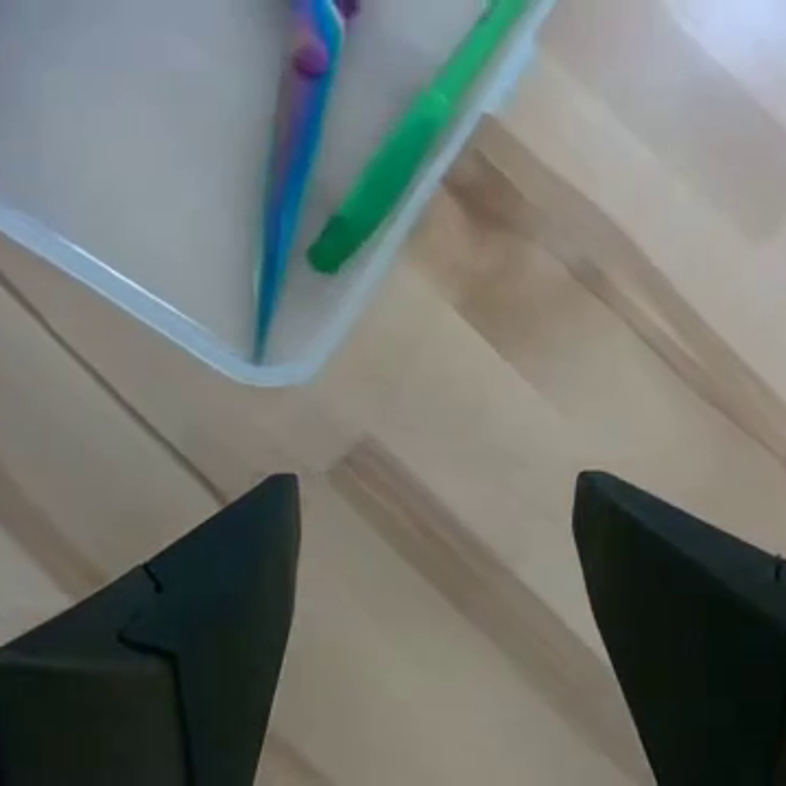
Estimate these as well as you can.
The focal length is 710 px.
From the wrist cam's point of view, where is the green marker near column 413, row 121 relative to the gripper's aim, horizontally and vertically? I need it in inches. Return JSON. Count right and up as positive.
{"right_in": -0.2, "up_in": 2.3}

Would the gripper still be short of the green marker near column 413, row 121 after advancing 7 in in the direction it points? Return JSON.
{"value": false}

